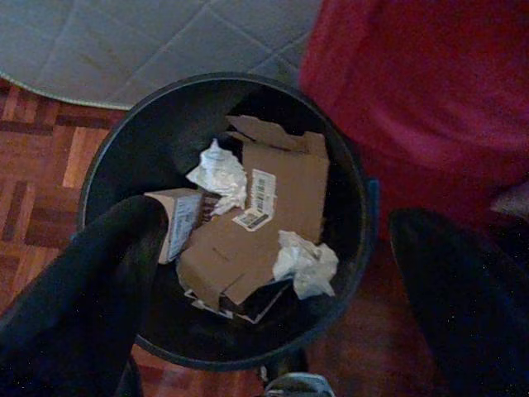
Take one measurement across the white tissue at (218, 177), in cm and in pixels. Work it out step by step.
Actual size ≈ 9.2 cm
Opposite edges: (201, 153), (238, 206)
Size in the image = √((238 − 201)² + (206 − 153)²) = 65 px
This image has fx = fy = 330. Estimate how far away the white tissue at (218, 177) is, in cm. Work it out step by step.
Depth = focal length × actual size ÷ size in the image = 330 × 9.2 ÷ 65 = 46.7 cm
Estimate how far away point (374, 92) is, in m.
0.223
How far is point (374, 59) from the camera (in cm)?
19.3
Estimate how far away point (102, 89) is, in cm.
59.7
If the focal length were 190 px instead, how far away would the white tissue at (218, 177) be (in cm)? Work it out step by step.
Depth = focal length × actual size ÷ size in the image = 190 × 9.2 ÷ 65 = 26.9 cm
